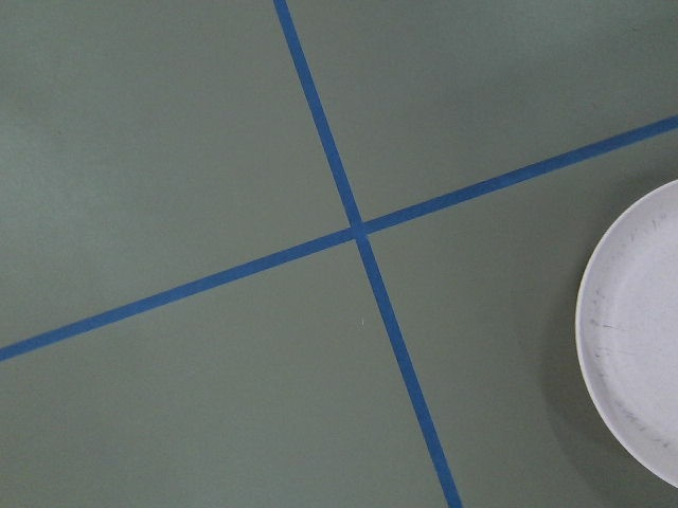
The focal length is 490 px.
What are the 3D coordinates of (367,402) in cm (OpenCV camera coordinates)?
(2.1, 11.0, 37.0)

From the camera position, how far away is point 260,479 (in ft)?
1.214

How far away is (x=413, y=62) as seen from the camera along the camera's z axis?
15.40 inches

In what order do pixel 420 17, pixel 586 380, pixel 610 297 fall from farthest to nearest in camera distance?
pixel 420 17 > pixel 610 297 > pixel 586 380

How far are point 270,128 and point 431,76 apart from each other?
0.440 ft

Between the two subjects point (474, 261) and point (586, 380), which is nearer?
point (586, 380)

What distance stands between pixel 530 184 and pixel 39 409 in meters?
0.420

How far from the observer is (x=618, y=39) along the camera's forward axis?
38.2 centimetres

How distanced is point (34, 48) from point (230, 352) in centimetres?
30.7

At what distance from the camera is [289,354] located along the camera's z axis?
1.237 feet

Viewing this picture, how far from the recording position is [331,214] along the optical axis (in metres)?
0.385

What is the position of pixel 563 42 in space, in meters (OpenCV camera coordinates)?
(0.175, -0.168, 0.385)

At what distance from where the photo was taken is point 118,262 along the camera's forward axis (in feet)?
1.287

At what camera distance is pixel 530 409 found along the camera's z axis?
363 millimetres

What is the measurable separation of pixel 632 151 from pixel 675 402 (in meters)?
0.187

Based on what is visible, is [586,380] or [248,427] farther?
[248,427]

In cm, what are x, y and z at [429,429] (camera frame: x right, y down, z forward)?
(6.7, 12.8, 36.5)

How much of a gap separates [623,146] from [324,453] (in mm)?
325

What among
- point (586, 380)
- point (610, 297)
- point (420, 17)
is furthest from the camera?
point (420, 17)

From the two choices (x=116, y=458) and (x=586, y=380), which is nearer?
(x=586, y=380)

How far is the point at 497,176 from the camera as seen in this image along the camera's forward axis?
0.380m

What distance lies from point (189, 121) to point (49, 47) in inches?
5.52

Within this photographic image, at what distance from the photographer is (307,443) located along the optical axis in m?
0.370
